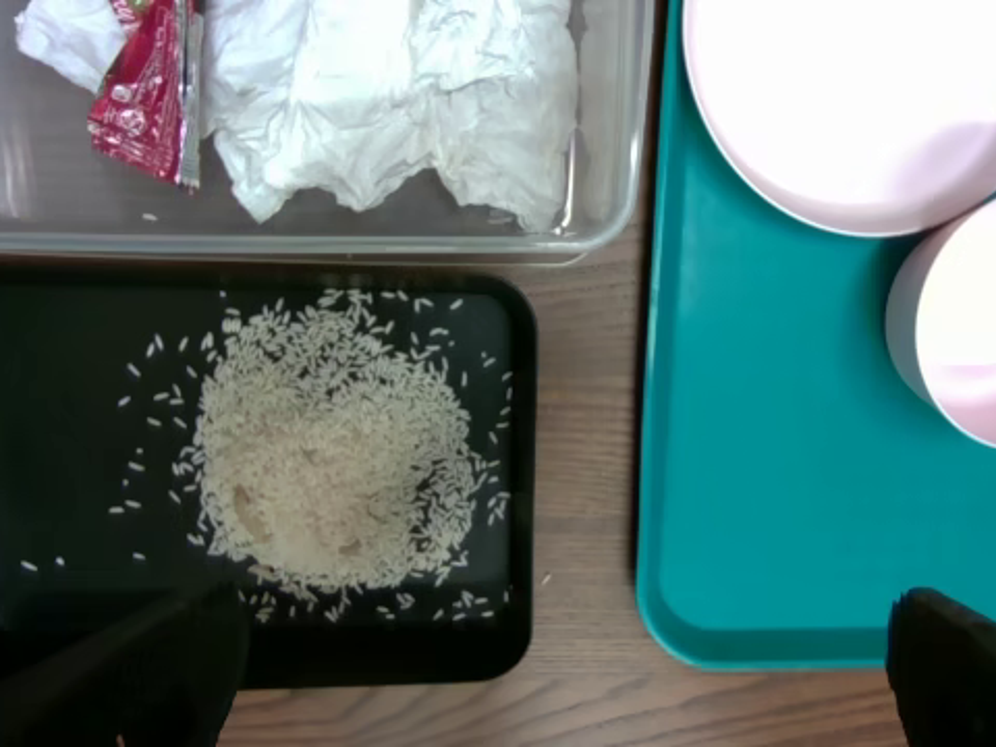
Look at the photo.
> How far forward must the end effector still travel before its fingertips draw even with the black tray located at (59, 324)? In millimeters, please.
212 mm
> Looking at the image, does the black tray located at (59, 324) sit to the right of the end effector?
no
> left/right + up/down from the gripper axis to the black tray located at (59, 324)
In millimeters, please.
233 mm left, 41 mm down
